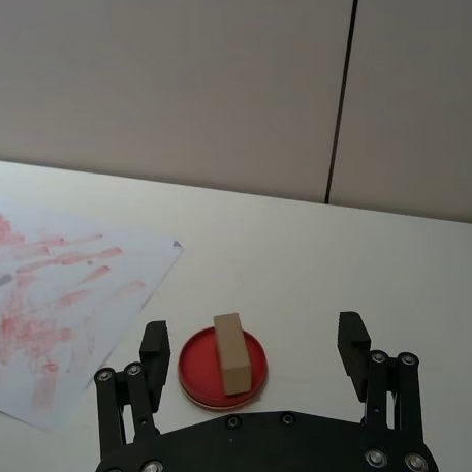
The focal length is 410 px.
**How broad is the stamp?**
About 19 mm.

